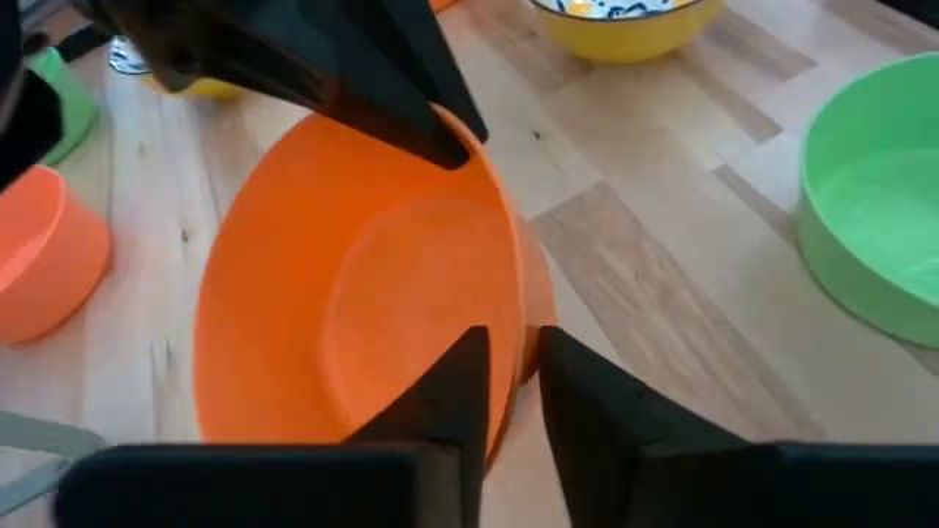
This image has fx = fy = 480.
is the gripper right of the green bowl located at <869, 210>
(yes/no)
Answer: No.
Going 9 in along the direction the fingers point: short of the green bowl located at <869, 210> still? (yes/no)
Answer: No.
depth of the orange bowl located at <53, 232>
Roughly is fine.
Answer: About 11 in.
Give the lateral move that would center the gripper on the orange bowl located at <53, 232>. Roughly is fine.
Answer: Left by 10 in.
